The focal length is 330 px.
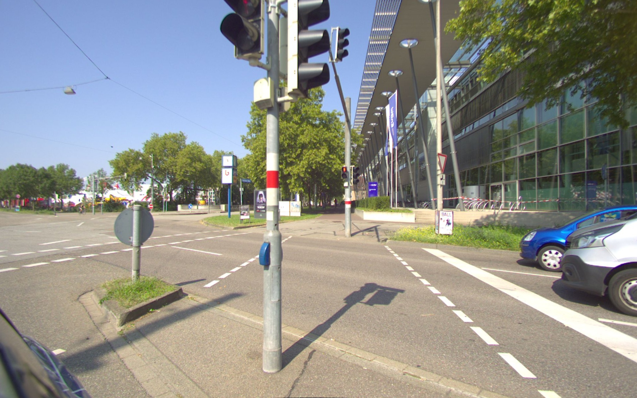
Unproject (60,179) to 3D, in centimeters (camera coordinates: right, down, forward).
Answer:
(-5108, -358, 6669)

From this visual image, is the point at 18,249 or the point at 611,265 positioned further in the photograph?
the point at 18,249

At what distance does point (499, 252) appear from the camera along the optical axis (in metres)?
10.4

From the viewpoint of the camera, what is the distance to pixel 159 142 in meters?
73.2

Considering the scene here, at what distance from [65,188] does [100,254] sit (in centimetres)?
7633

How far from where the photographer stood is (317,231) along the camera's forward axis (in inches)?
732

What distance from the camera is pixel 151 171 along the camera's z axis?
68480 mm

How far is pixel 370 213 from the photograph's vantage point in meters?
26.3

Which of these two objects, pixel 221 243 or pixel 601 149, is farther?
pixel 601 149

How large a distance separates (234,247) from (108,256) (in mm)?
3851

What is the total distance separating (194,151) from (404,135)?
50368 millimetres

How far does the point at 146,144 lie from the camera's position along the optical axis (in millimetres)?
72846

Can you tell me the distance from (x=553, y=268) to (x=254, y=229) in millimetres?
16081

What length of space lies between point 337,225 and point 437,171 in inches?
415

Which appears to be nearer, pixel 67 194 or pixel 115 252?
pixel 115 252

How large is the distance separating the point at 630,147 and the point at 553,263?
31660mm

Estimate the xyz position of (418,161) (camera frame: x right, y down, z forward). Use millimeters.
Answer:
(17729, -6024, 55863)

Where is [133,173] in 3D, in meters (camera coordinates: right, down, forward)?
(-35.50, -4.74, 65.20)

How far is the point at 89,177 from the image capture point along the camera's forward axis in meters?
63.0

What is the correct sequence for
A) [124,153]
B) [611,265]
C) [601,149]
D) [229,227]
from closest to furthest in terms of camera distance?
[611,265] < [229,227] < [601,149] < [124,153]

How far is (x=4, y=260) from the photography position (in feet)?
28.1

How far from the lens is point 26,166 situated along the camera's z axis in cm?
6848

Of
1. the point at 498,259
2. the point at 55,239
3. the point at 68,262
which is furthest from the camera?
the point at 55,239
